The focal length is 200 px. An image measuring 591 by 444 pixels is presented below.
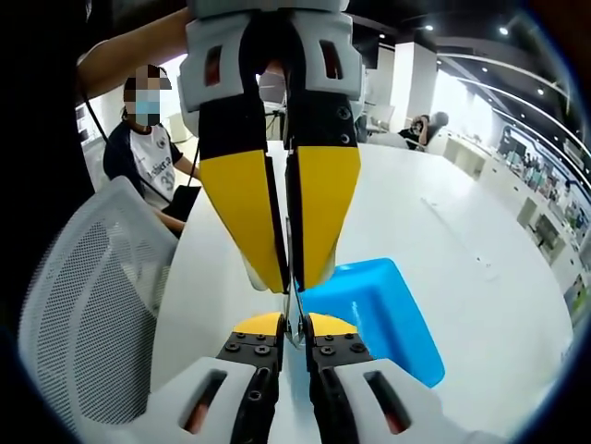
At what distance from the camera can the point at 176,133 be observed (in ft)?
10.365

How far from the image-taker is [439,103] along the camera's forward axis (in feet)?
8.745

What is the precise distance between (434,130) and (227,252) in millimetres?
2354

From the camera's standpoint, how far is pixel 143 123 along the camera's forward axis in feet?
1.679

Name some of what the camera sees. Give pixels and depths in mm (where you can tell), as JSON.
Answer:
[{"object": "blue container", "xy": [379, 315], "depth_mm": 215}, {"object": "tweezers", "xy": [294, 319]}]

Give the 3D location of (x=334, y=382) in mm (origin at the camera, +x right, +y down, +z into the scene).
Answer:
(12, 52, 49)

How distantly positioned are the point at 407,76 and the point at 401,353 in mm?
4451

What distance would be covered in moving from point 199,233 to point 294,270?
30.8 centimetres

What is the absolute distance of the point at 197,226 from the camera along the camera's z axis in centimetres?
33.6

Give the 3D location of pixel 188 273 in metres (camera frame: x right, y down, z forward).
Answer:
(-0.162, 0.070, 0.255)

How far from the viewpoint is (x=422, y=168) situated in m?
0.635

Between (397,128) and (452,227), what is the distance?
3.682m

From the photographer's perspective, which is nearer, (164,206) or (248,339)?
(248,339)

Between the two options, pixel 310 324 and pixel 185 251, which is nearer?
pixel 310 324

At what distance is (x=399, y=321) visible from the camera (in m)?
0.192

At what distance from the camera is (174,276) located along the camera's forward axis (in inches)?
9.72

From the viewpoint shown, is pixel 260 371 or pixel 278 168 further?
pixel 278 168

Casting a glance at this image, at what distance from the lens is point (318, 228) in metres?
0.061
